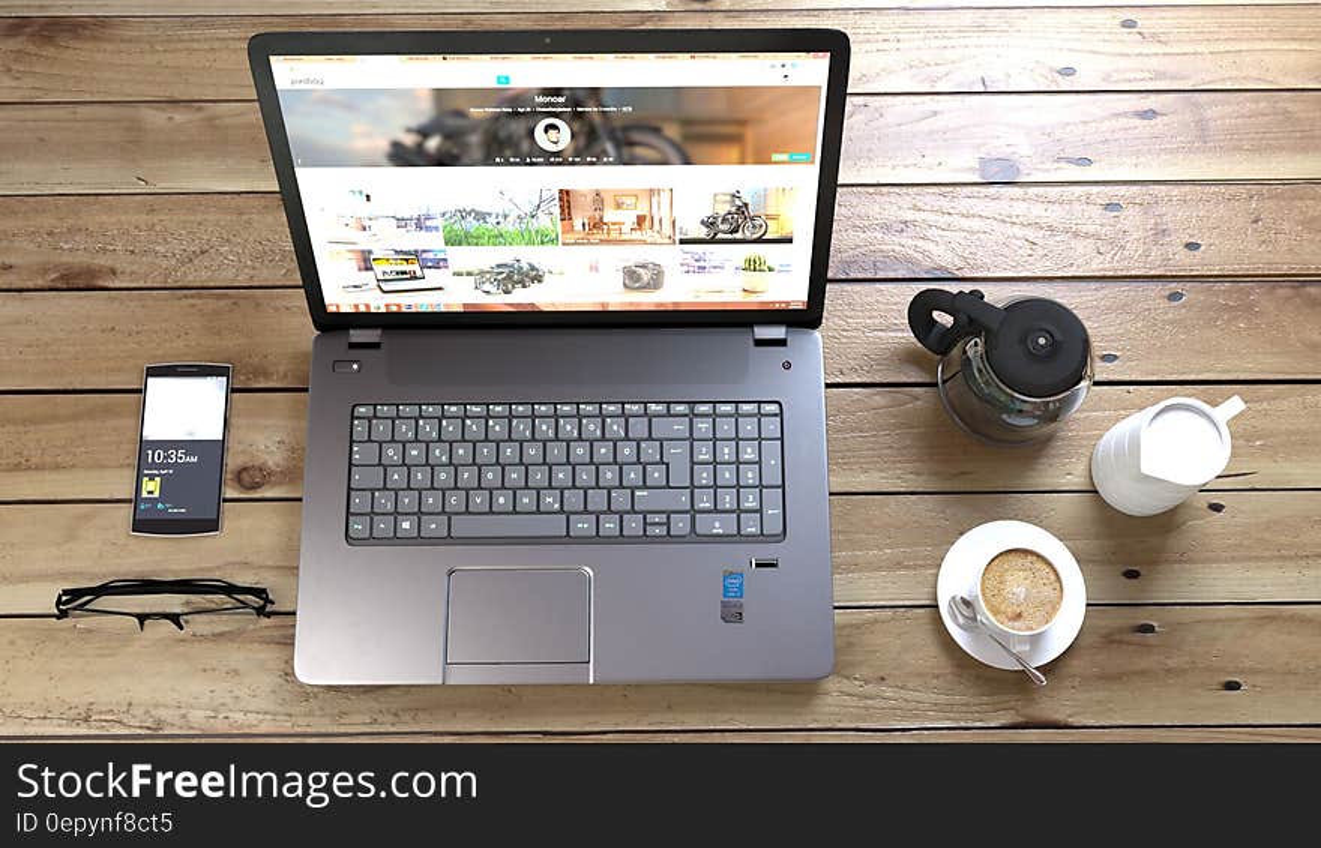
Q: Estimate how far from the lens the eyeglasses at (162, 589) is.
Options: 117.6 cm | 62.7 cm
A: 117.6 cm
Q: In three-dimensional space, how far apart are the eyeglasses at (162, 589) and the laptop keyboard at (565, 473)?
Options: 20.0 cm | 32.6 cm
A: 32.6 cm
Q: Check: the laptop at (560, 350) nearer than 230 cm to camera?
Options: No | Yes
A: Yes
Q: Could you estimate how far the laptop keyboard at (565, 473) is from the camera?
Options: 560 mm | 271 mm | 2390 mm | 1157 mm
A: 1157 mm
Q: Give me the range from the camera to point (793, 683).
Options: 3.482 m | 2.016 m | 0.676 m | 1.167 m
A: 1.167 m
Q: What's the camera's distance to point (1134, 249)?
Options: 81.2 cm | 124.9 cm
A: 124.9 cm
